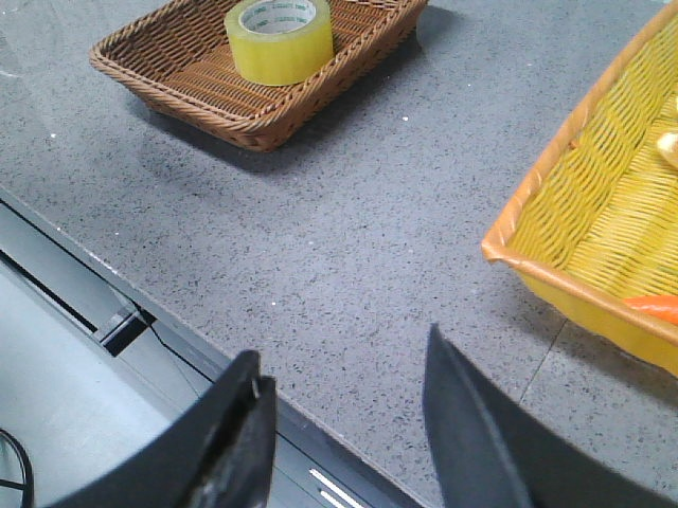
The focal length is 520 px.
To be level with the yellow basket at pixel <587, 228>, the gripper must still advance 0.264 metres.
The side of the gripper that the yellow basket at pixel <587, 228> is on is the right.
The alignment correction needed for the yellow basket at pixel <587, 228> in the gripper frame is 0.178 metres right and 0.054 metres down.
